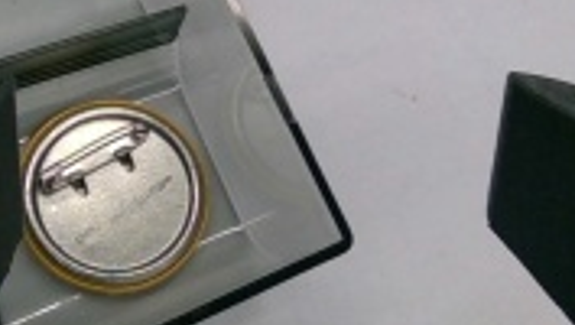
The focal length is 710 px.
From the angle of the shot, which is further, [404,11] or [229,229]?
[404,11]

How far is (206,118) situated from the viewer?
16.4cm

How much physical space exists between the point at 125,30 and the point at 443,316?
0.105m

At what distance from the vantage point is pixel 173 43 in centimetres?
16.6

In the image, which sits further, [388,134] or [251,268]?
[388,134]

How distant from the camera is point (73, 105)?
15.9cm

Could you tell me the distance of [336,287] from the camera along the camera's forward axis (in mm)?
174

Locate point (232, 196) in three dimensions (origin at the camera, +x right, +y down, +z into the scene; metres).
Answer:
(-0.013, 0.008, 0.167)

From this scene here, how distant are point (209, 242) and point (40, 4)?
71 millimetres

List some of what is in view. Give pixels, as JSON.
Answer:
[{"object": "clear compartment box", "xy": [238, 66]}]

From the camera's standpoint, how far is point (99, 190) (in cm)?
15.7

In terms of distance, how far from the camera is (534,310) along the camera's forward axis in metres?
0.193

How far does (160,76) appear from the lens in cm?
16.9

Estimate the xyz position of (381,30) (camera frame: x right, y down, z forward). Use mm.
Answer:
(26, -37, 200)

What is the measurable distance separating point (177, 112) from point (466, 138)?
82 millimetres

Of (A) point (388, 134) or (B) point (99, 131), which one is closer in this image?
(B) point (99, 131)

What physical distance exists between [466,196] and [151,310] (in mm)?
90

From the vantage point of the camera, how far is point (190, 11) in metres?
0.151
